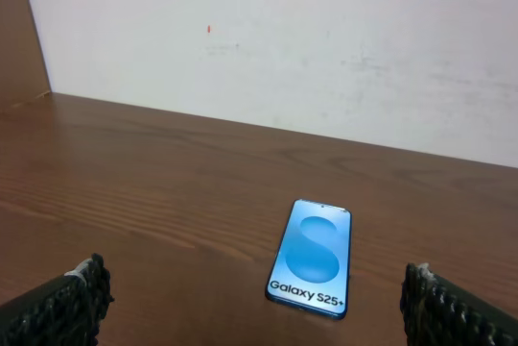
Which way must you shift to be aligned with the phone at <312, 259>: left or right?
right

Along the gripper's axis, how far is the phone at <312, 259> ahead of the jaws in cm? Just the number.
18.0

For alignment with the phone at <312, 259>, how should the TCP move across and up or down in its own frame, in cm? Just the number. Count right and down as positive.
5.6, 14.9

